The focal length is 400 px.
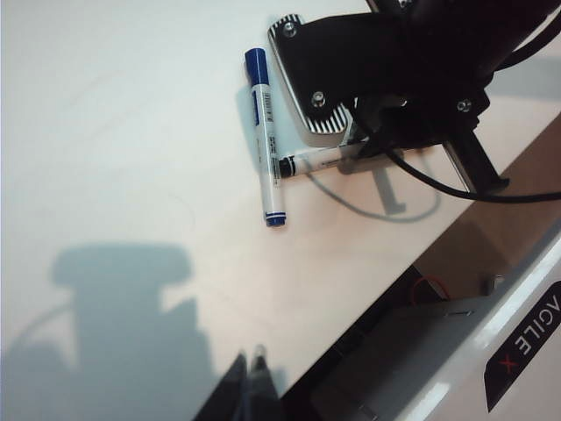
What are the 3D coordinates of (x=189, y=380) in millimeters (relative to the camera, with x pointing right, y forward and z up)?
(-68, 279, -117)

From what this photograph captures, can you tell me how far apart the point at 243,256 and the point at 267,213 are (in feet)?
0.124

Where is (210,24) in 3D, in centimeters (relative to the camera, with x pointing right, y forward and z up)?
(-6.5, 33.6, 15.7)

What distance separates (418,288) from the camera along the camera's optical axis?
102.4 cm

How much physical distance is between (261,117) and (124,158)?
0.357 ft

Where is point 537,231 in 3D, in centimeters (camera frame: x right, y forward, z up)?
(74.8, 119.9, -6.1)

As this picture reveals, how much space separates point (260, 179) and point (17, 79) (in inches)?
7.63

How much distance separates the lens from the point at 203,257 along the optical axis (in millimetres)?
297

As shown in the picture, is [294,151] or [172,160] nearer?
[172,160]

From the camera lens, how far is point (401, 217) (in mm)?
337

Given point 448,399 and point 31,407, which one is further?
point 448,399

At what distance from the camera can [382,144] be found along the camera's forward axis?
23.7 centimetres

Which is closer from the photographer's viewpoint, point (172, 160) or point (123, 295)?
point (123, 295)

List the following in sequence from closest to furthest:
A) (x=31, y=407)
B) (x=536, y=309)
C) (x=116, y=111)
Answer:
(x=31, y=407) < (x=116, y=111) < (x=536, y=309)

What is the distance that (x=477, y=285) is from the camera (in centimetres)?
111.8

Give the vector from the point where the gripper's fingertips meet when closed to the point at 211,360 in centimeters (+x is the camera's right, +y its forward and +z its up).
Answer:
(-4.5, 18.9, -6.8)

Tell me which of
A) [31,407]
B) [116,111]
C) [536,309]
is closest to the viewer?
[31,407]

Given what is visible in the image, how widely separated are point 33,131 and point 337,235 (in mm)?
240

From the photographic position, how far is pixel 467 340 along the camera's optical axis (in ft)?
1.093

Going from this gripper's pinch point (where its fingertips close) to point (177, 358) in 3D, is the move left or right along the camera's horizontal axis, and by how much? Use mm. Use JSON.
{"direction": "left", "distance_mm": 68}

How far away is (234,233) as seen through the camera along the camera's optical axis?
305 mm

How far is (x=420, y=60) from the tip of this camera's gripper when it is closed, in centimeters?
17.2

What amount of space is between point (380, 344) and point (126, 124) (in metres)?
0.682

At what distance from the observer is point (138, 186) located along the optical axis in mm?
298

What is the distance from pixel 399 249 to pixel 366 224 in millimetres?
34

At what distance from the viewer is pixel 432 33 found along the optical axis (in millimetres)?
191

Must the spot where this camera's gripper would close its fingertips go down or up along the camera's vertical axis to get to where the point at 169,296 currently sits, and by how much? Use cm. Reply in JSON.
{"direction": "down", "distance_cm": 2.3}
